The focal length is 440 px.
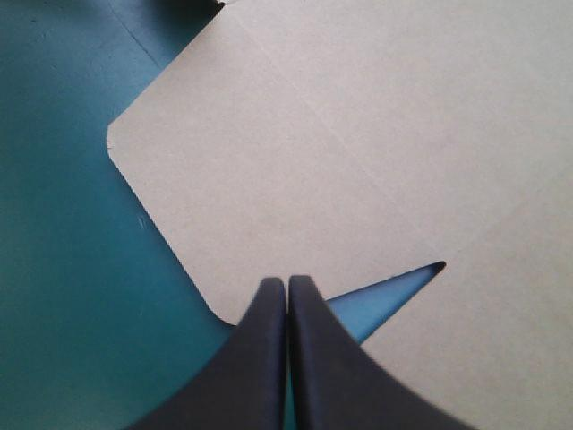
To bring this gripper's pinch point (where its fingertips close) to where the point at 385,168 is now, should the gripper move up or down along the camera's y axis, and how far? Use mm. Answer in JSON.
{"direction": "up", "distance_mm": 44}

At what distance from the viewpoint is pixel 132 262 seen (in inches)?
8.21

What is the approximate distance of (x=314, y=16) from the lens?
252mm

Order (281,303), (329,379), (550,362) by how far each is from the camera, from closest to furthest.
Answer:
(329,379)
(281,303)
(550,362)

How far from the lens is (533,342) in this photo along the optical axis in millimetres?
198

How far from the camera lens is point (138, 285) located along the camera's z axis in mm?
205

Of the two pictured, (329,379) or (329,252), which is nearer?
(329,379)

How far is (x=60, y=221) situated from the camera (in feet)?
0.703

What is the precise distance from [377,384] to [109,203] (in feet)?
0.590

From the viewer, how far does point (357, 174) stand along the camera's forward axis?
22.2cm

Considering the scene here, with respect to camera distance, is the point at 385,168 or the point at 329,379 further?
the point at 385,168

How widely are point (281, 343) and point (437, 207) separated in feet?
0.494

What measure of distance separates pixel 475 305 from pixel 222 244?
120 mm

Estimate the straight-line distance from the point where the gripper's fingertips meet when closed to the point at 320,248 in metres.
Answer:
0.092

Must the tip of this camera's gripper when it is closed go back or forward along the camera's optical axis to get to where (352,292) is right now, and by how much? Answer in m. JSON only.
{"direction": "forward", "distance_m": 0.085}

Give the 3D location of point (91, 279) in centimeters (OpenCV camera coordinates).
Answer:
(-8.8, 4.0, 20.6)

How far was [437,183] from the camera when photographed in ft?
0.722

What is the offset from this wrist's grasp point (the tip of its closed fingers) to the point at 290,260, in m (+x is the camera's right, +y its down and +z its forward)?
(0.002, 0.000, 0.089)

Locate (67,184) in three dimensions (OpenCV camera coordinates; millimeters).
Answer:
(-106, -4, 220)

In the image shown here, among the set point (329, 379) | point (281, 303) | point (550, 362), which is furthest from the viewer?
point (550, 362)

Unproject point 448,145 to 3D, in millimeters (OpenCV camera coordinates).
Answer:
(84, -24, 226)

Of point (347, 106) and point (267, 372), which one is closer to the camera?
point (267, 372)

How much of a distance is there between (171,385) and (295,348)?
0.400 feet

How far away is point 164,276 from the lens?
207mm

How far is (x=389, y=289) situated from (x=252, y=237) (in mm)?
68

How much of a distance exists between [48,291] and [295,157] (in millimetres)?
131

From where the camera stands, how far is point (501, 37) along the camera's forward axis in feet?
0.805
